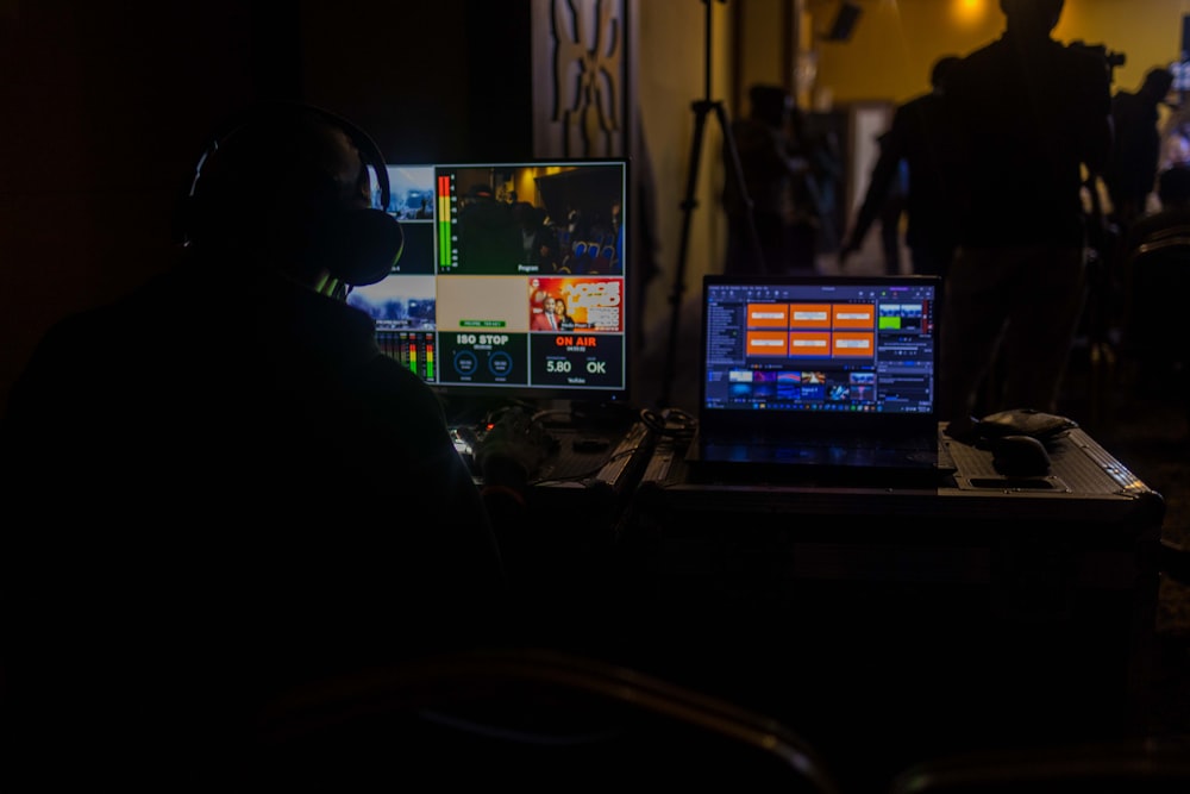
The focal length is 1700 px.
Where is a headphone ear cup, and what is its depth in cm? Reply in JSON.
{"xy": [359, 245], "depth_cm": 191.0}
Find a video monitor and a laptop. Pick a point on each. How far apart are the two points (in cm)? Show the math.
Video monitor: pixel (507, 279), depth ≈ 257.0 cm
Laptop: pixel (820, 381), depth ≈ 241.2 cm
Offset across the image ≈ 47.7 cm
Depth offset = 257.0 - 241.2 = 15.8 cm
Distance = √(offset across the image² + depth offset²) = √(47.7² + 15.8²) = 50.2 cm
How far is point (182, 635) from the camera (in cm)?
167.3
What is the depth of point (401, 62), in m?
2.914
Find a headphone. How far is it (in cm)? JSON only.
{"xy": [294, 211], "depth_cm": 183.6}
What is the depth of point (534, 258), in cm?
254.8
